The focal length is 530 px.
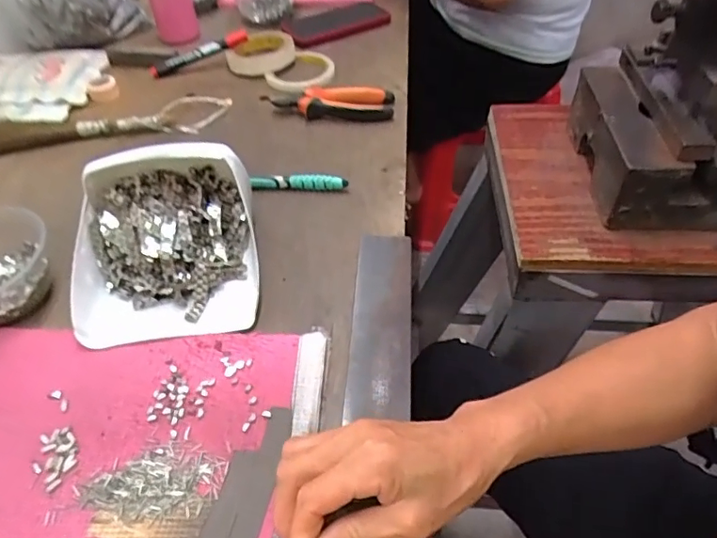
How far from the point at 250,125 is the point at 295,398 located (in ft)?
1.301

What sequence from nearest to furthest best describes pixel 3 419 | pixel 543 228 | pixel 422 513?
1. pixel 422 513
2. pixel 3 419
3. pixel 543 228

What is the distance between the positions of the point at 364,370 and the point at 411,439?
0.120m

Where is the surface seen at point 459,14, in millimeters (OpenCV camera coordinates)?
(202, -509, 1063)

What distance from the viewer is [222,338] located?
1.420ft

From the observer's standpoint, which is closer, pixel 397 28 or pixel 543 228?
pixel 543 228

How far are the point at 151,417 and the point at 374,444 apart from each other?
0.188 metres

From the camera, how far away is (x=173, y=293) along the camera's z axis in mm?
460

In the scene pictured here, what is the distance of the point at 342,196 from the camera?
1.865 ft

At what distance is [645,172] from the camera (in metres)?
0.509

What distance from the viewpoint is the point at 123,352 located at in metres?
0.427

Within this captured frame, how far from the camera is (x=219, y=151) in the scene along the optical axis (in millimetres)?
479

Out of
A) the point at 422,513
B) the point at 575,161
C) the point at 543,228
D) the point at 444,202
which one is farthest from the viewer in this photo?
the point at 444,202

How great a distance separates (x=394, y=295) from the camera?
462mm

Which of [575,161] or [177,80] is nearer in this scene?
[575,161]

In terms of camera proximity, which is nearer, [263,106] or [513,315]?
[513,315]

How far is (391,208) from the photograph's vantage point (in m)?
0.547

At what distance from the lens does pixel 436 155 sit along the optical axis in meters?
1.357

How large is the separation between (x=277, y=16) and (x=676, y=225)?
0.662 metres

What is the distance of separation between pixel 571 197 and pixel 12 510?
23.07 inches

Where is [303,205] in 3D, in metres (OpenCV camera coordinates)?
(-0.058, -0.067, 0.558)

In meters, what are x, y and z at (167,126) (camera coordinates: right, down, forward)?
(-0.235, -0.176, 0.656)

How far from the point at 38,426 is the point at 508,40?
107.5cm
